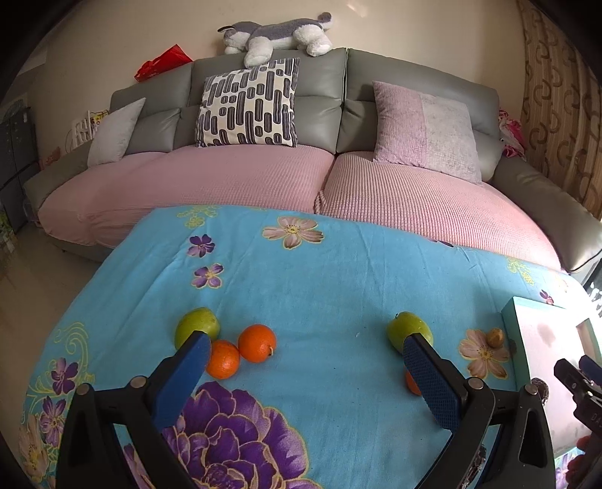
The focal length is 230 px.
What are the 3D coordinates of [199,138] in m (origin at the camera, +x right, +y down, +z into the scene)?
(-0.389, -0.470, 0.698)

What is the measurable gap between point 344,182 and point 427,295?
1.196ft

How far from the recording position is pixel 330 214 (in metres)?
0.45

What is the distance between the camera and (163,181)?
20.22 inches

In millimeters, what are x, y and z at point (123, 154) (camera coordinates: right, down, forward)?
(-971, -593, 845)

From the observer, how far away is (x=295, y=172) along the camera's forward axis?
0.56 metres

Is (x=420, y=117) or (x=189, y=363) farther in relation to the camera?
(x=420, y=117)

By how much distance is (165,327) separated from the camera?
0.687ft

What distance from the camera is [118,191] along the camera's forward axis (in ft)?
1.70

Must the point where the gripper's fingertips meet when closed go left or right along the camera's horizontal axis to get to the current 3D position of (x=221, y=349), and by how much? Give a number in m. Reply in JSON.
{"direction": "left", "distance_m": 0.070}

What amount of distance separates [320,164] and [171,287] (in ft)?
2.00

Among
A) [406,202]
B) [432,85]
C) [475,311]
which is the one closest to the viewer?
[475,311]

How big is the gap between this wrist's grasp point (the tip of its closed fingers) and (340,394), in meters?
0.10

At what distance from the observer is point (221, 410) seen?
15.6cm

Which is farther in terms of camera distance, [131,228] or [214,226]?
[131,228]

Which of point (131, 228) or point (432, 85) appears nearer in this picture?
point (131, 228)

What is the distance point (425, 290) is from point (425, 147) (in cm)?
56.6

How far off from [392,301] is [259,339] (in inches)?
6.22

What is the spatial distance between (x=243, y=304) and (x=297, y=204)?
0.28 m

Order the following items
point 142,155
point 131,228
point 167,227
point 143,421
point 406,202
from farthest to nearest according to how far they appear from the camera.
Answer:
point 142,155 → point 131,228 → point 406,202 → point 167,227 → point 143,421

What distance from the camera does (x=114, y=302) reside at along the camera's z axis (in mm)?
217

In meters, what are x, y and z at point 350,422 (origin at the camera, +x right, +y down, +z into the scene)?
(0.038, 0.131, 0.157)

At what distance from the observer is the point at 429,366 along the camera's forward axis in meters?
0.08

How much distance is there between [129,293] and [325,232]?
29.3 cm

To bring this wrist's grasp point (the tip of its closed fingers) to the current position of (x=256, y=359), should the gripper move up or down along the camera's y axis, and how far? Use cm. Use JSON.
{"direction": "down", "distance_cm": 4.7}

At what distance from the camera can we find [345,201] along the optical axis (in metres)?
0.46

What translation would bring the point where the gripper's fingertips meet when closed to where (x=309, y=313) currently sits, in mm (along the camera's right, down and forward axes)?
(4, 16, 111)
